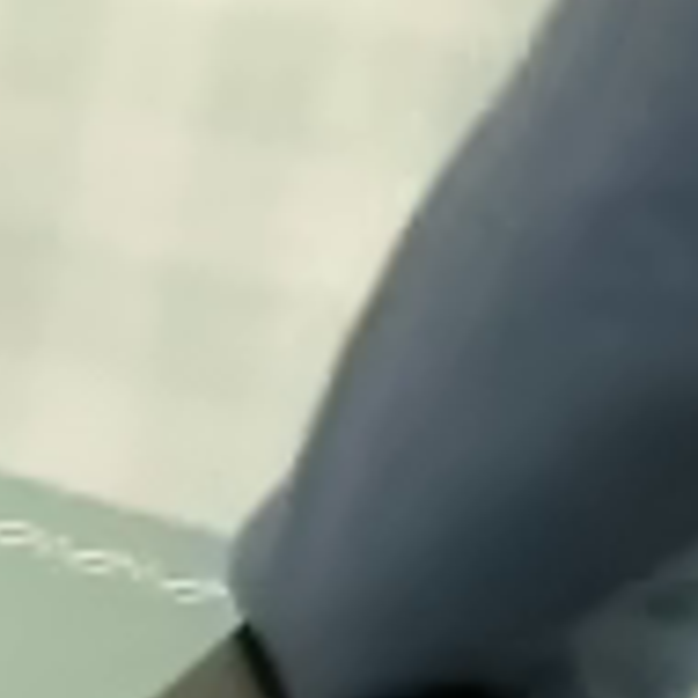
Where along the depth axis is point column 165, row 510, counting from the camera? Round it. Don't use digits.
Twenty-one inches
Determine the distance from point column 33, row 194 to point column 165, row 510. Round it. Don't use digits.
Four inches
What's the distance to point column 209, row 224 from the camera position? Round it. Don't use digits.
Twenty inches
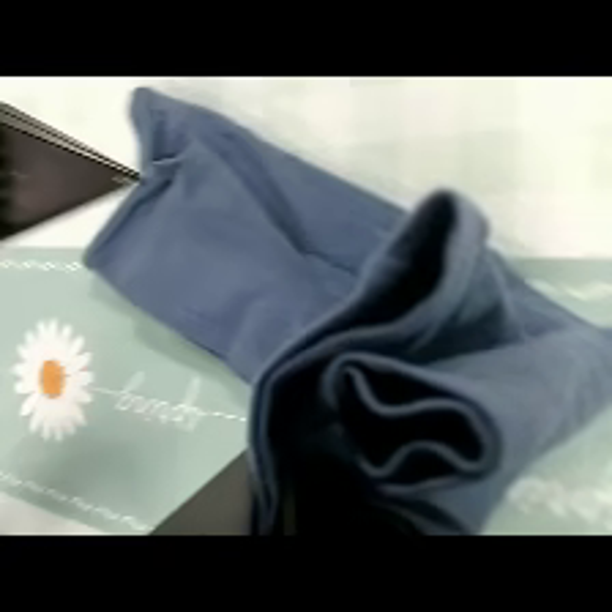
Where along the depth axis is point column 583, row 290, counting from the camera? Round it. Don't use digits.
Fifteen inches
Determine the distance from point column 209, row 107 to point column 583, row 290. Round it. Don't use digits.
Thirteen inches
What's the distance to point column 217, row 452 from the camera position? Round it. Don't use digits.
Nineteen inches
